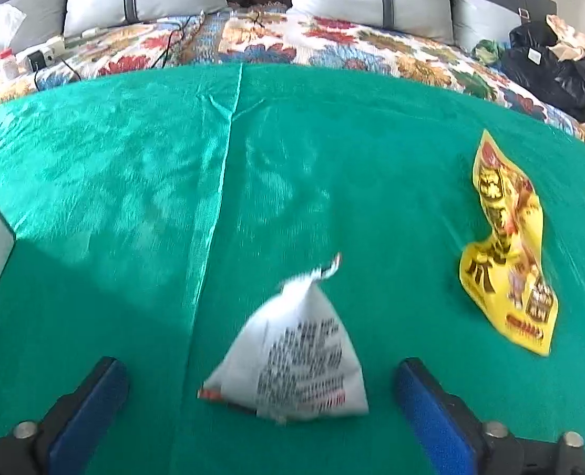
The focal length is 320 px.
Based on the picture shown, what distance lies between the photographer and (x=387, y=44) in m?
0.69

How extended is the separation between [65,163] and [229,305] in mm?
161

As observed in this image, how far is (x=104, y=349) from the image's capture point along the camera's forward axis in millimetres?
106

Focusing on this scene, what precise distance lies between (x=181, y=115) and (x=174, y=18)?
0.81m

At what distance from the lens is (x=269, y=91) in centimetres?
25.4

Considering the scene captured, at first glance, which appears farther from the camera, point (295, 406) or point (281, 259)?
point (281, 259)

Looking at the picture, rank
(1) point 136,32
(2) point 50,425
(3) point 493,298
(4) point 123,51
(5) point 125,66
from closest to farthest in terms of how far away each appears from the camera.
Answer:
1. (2) point 50,425
2. (3) point 493,298
3. (5) point 125,66
4. (4) point 123,51
5. (1) point 136,32

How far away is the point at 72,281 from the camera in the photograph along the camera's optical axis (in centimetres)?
12.3

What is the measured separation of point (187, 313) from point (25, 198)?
0.14m

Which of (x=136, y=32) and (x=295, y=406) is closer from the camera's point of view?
(x=295, y=406)

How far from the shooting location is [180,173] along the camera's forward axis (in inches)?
6.88

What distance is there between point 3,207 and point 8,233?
0.04 metres

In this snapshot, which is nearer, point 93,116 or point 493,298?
point 493,298

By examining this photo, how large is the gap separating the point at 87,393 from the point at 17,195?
16.7 cm

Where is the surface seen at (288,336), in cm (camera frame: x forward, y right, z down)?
(8.1, -0.1, 2.5)

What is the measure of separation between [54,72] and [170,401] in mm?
753

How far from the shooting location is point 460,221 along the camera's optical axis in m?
0.17

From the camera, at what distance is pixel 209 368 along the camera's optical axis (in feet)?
0.35

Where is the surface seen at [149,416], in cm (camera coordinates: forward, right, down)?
(9.3, -4.9, 6.2)

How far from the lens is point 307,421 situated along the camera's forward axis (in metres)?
0.10

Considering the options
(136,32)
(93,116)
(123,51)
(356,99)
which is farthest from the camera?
(136,32)

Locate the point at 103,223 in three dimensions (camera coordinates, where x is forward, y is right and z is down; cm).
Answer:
(14.7, -9.7, -0.9)

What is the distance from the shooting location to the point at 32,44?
67.2 centimetres
